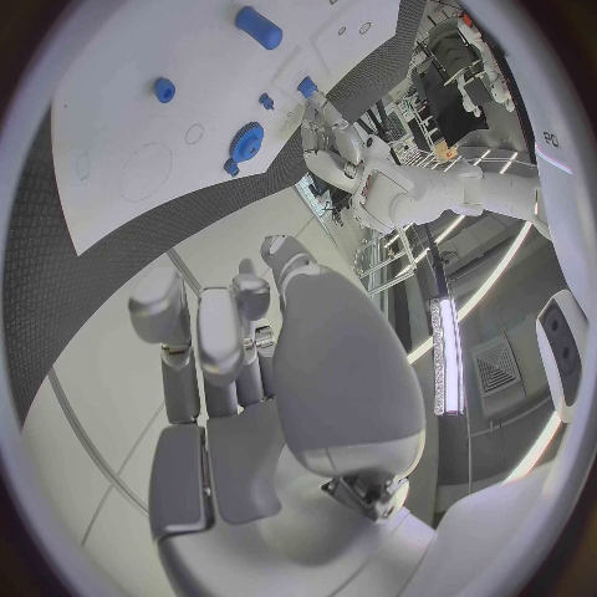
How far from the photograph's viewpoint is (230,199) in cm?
36.9

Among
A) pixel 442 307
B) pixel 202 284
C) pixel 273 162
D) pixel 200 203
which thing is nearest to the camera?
pixel 200 203

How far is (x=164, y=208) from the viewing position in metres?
0.192

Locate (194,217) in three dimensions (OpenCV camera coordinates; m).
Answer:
(-0.200, -0.131, 0.290)

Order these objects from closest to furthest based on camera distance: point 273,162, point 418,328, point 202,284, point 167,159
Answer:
point 167,159, point 273,162, point 202,284, point 418,328

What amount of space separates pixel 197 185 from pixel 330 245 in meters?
1.099

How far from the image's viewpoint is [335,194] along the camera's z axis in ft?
5.174

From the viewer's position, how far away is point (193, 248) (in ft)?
3.099

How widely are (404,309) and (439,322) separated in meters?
2.044

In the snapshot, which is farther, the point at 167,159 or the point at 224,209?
the point at 224,209

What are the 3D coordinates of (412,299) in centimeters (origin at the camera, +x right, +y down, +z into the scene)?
(181.7, 1.9, 218.1)

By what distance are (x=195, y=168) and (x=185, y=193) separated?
4.1 centimetres

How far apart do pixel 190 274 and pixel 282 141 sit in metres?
0.893

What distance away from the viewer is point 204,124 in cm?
13.6

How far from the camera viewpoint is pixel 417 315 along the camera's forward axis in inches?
78.75

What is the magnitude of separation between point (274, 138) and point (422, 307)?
2.587m

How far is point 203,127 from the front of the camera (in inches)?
5.41

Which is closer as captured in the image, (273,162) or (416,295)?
(273,162)

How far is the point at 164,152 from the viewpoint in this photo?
12.2 centimetres

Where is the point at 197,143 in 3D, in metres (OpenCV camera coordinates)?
(-0.117, -0.150, 0.151)

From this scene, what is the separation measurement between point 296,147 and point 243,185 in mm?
175

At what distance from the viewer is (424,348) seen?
151.0cm
